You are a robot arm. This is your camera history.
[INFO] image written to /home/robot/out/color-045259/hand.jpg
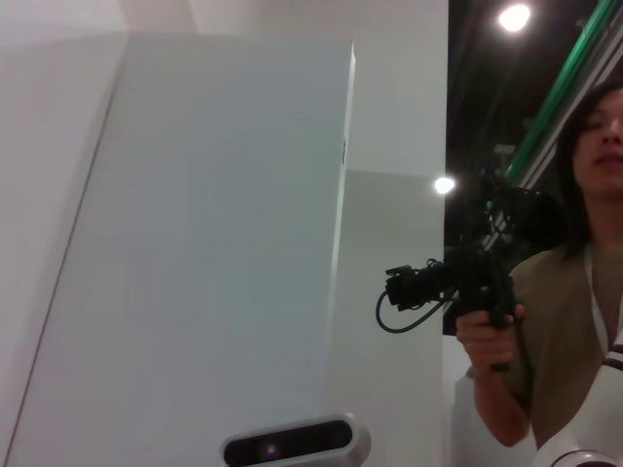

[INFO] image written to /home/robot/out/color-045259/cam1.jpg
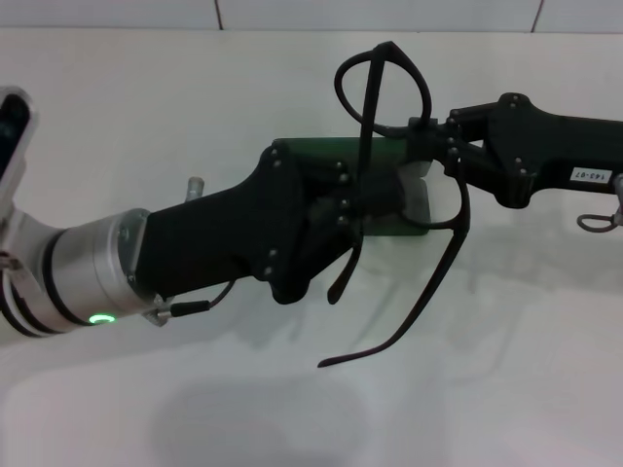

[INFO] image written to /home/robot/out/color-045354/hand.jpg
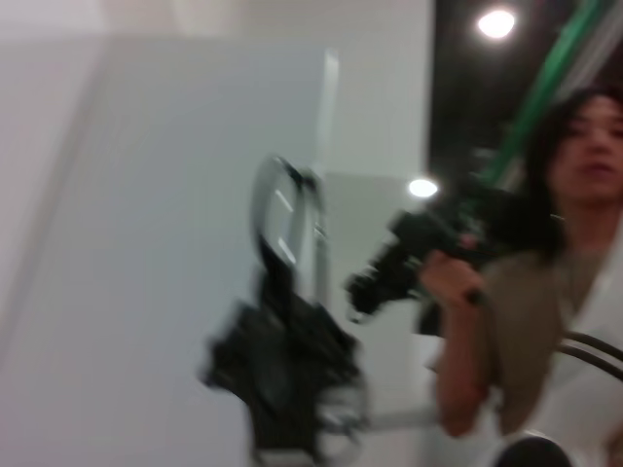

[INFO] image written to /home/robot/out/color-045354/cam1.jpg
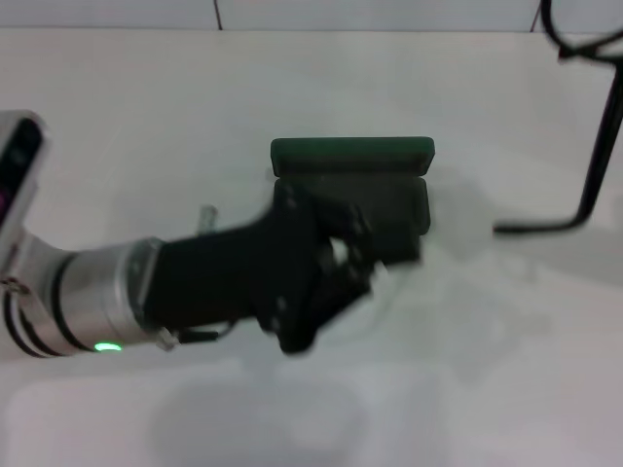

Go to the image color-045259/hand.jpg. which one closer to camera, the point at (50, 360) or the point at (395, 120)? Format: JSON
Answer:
{"estimate": "point at (50, 360)"}
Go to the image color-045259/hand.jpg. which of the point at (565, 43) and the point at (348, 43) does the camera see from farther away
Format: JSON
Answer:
{"estimate": "point at (565, 43)"}
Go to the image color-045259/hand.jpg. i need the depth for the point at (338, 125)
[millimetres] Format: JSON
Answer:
{"estimate_mm": 921}
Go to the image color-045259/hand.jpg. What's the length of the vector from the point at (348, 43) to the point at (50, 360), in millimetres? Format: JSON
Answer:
{"estimate_mm": 654}
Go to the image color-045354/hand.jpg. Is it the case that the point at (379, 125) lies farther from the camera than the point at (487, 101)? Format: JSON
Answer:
{"estimate": false}
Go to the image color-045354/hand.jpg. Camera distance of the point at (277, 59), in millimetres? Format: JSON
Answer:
{"estimate_mm": 972}
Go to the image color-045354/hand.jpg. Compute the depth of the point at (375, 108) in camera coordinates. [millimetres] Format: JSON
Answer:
{"estimate_mm": 2066}
